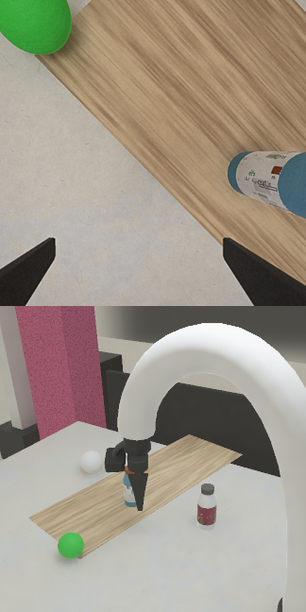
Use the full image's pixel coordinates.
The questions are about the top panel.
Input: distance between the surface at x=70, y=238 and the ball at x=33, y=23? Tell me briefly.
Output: Looks like 177 mm.
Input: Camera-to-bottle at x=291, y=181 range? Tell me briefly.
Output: Close to 121 mm.
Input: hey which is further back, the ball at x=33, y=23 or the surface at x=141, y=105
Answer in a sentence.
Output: My answer is the surface at x=141, y=105.
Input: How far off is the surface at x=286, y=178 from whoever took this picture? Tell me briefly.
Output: Estimated at 126 mm.
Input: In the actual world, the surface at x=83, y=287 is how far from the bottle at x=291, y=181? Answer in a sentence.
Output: That's roughly 194 mm.
